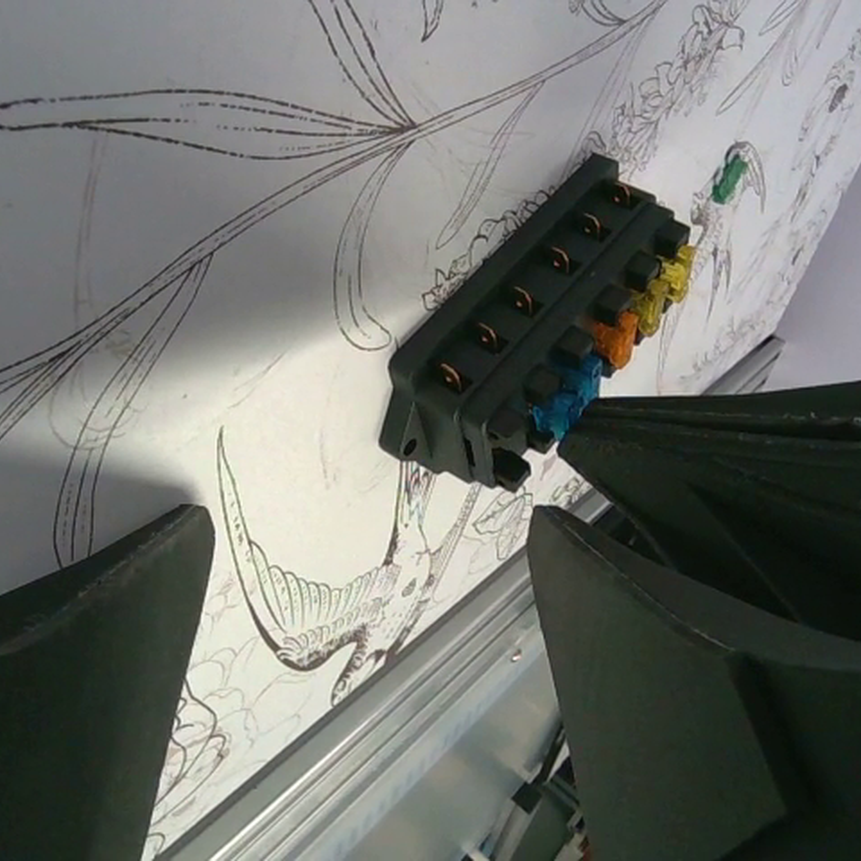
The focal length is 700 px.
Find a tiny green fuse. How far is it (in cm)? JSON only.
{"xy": [723, 187], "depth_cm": 29.7}
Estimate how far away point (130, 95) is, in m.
0.097
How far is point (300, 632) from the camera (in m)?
0.217
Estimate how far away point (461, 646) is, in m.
0.351
